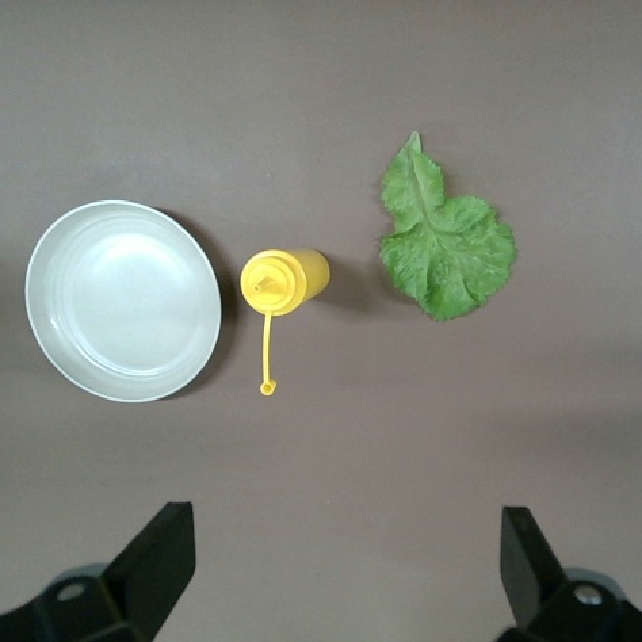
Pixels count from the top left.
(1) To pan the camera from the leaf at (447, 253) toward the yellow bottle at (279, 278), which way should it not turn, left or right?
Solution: right
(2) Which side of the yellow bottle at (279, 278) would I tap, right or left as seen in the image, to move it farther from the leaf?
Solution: right
